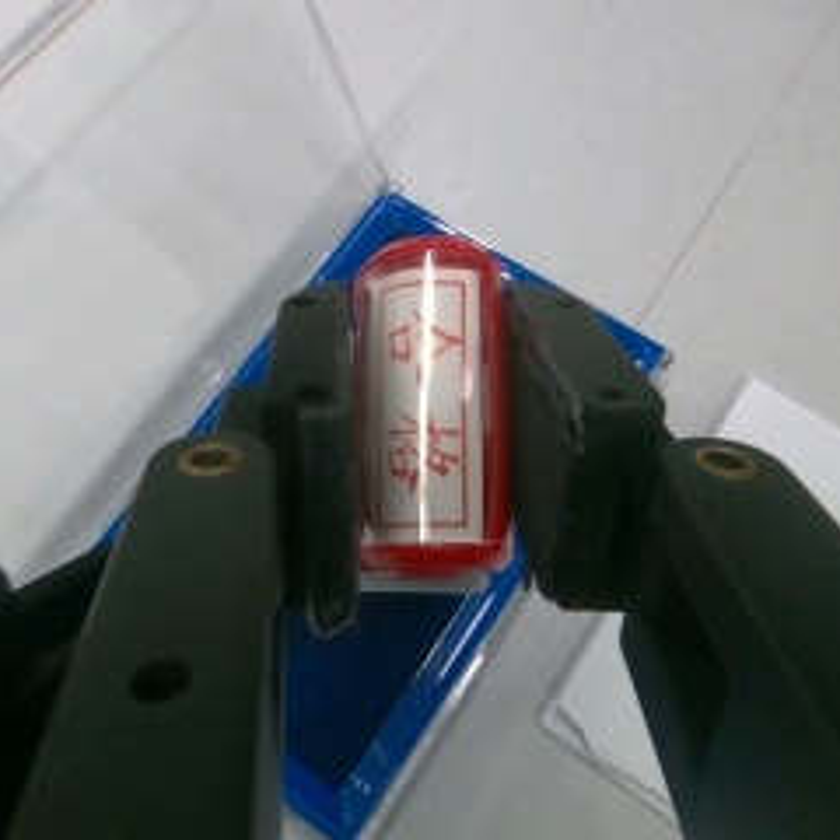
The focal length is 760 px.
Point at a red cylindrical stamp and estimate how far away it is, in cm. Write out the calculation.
Position in the image: (428, 288)
Opposite edges: (428, 239), (435, 575)
Size in the image = √((435 − 428)² + (575 − 239)²) = 336 px
Actual size ≈ 4.6 cm
Distance from the camera = focal length × actual size ÷ size in the image = 760 × 4.6 ÷ 336 = 10.4 cm
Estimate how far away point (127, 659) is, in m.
0.06
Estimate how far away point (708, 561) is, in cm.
6.8
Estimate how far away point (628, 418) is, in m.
0.08
